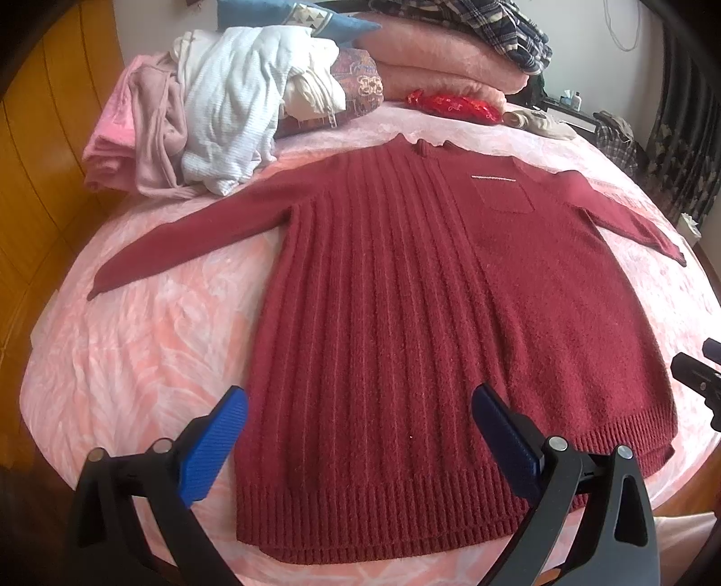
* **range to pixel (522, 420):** 7.8 cm
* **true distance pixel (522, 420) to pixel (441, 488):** 12.8 cm
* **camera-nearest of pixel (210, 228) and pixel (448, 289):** Pixel (448, 289)
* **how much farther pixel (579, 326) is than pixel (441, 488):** 6.4 cm
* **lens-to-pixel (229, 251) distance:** 33.9 cm
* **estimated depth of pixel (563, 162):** 47.1 cm
